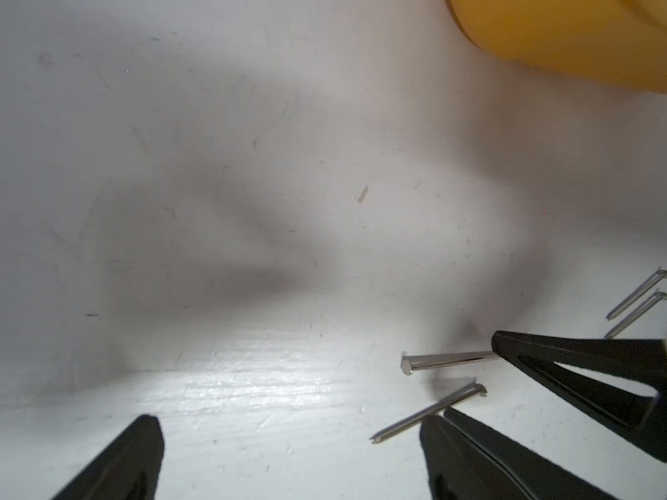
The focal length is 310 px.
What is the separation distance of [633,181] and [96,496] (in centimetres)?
32.9

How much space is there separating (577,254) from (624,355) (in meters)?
0.110

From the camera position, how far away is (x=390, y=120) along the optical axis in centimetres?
14.1

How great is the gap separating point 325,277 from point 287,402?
0.178ft

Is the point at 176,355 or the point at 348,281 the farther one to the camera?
the point at 348,281

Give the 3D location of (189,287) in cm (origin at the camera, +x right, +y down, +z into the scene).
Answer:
(-5.3, 1.3, 10.9)

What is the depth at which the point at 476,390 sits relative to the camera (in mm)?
193

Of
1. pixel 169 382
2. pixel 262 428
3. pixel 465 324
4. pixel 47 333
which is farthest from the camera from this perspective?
pixel 465 324

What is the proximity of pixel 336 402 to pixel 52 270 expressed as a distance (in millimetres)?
123

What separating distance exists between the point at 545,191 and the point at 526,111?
0.150 ft

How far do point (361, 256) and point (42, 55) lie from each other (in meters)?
0.127

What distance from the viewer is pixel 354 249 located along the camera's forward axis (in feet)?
0.462

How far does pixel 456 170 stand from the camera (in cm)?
16.3

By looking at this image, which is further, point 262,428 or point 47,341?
point 262,428

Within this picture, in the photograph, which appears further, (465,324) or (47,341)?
(465,324)

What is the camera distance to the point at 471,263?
17.8cm

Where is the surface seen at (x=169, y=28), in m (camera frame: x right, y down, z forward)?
(-0.053, -0.067, 0.096)

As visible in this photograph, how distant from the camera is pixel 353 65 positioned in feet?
0.422

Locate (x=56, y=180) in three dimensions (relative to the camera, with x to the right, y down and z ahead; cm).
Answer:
(-8.5, -2.0, 8.6)

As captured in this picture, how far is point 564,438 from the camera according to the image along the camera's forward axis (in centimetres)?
25.0

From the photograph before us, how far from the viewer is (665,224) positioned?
277 millimetres

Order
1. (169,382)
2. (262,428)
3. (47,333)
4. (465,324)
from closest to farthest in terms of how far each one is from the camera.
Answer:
(47,333) < (169,382) < (262,428) < (465,324)

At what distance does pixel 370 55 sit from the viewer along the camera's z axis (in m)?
0.132
